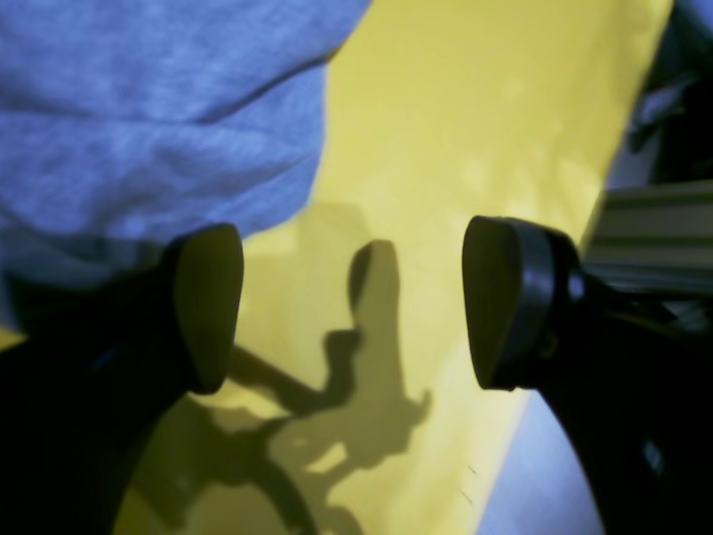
### Tell me: the spot at pixel <171, 467> or the spot at pixel <418, 471>, which is nearer the camera?
the spot at pixel <171, 467>

### Tell me: the spot at pixel <539, 345> or the spot at pixel <431, 160>, which is nearer the camera?
the spot at pixel <539, 345>

### Can you estimate how far the spot at pixel <431, 160> is from the spot at pixel <171, 467>? Give it in m.
0.155 metres

### At what distance from the camera does the spot at pixel <404, 228> appear? Give it in m.
0.174 metres

### Length of the straight line joining the spot at pixel <539, 345> and the spot at pixel <404, 228>? Give it in m.
0.101 metres

### Depth of the spot at pixel <434, 75> from the viewer? Give it in m.
0.179 metres

### How far back from the lens is the spot at pixel <457, 160>? Give it in m.
0.188 metres

